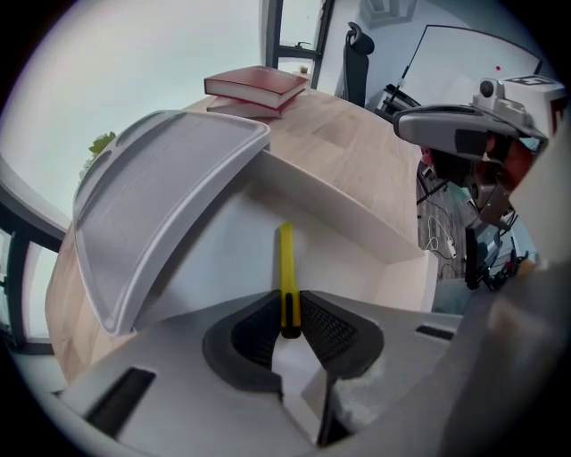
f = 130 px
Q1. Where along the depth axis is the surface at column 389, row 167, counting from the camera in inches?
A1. 8.9 in

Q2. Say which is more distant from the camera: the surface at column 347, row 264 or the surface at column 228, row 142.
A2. The surface at column 347, row 264

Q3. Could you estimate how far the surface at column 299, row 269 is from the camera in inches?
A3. 4.6 in

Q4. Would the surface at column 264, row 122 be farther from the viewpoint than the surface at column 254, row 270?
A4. Yep

